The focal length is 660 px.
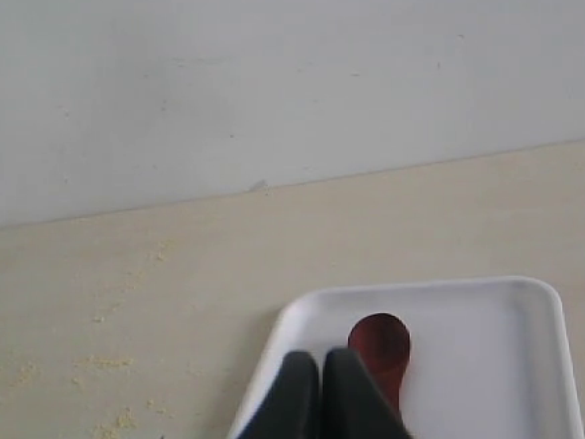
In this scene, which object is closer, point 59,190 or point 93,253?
point 93,253

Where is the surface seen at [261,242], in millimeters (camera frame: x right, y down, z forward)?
(-28, 22, 613)

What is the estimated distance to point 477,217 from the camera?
55.4cm

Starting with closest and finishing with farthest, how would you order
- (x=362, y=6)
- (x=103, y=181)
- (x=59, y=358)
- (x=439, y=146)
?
(x=59, y=358) → (x=362, y=6) → (x=439, y=146) → (x=103, y=181)

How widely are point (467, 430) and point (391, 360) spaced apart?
2.74 inches

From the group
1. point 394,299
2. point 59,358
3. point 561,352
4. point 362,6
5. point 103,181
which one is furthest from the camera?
point 103,181

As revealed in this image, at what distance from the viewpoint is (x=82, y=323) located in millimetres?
570

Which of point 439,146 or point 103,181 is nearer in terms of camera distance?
point 439,146

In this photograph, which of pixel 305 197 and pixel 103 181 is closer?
pixel 305 197

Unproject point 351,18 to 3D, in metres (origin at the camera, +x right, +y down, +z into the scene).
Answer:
(0.054, -0.183, 0.597)

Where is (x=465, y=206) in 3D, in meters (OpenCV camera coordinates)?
(0.152, -0.011, 0.574)

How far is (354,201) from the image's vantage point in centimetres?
63.8

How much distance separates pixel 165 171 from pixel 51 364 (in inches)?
10.21

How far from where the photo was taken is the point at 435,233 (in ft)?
1.80

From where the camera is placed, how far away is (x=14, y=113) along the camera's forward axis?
71.1 cm

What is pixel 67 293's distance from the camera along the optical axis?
62.1 cm

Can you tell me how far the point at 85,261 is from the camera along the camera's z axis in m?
0.67

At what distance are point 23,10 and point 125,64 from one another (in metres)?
0.10

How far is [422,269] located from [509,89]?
21.5cm

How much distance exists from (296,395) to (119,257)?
0.59m

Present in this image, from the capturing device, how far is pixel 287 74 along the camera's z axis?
2.090ft

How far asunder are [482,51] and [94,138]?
40.6 centimetres

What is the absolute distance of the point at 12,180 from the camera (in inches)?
29.91
